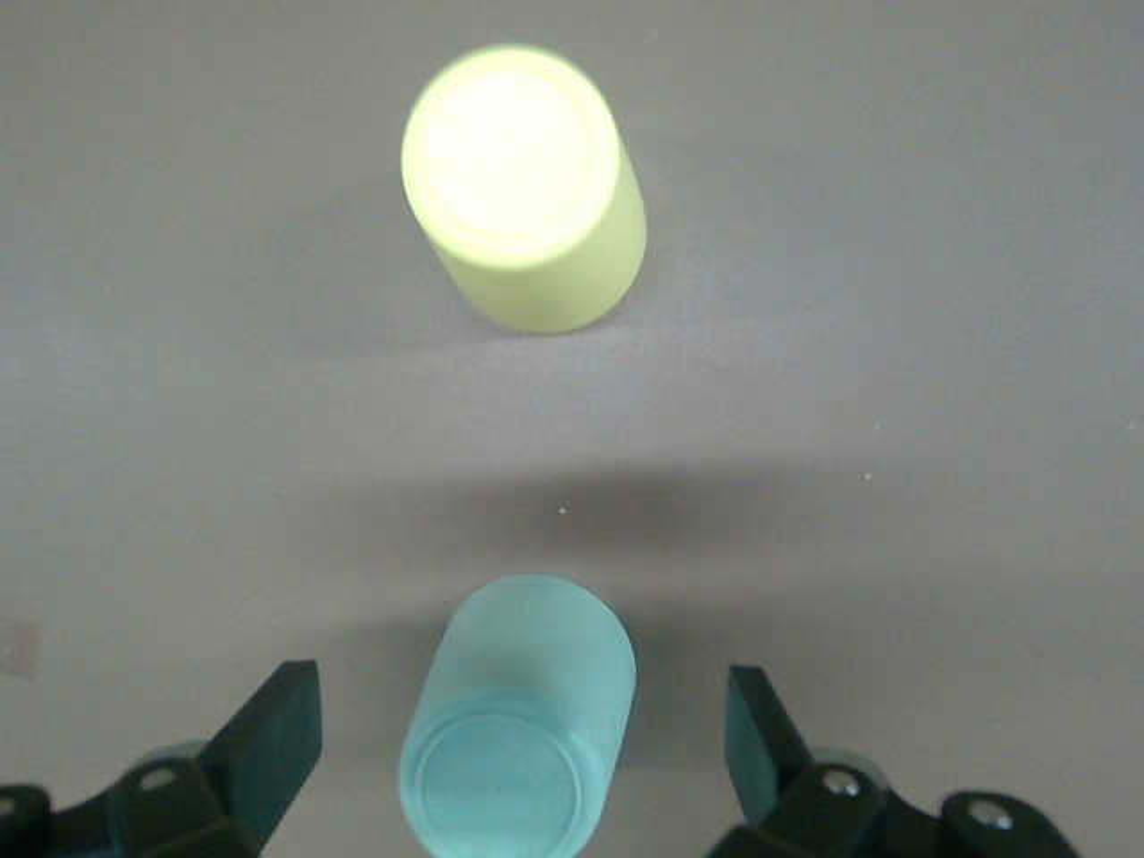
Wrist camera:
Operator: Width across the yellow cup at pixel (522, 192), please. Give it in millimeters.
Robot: That'd be about 56 mm.
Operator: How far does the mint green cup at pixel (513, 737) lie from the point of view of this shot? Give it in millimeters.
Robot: I'd say 175 mm.
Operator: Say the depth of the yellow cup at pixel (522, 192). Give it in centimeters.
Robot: About 17.5 cm.
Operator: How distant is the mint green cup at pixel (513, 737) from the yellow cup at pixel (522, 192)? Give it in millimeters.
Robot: Somewhere around 138 mm.
